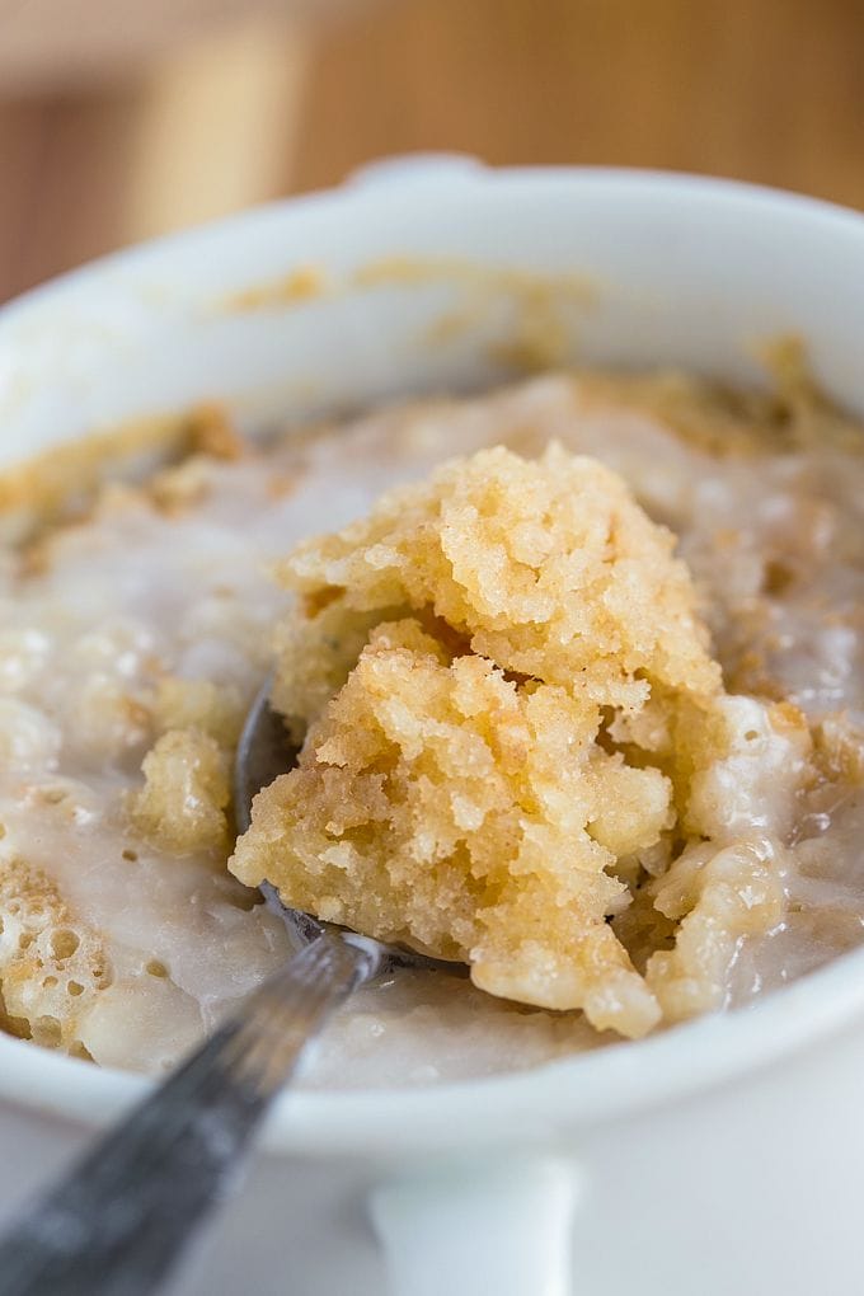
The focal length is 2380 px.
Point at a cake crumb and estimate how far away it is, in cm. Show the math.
Position in the image: (489, 724)
Endpoints: (474, 978), (511, 455)
Size in the image = √((511 − 474)² + (978 − 455)²) = 524 px
Physical size ≈ 4.3 cm
Depth = focal length × physical size / size in the image = 2380 × 4.3 / 524 = 19.5 cm
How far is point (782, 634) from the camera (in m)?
0.22
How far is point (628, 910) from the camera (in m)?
0.20
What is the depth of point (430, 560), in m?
0.20
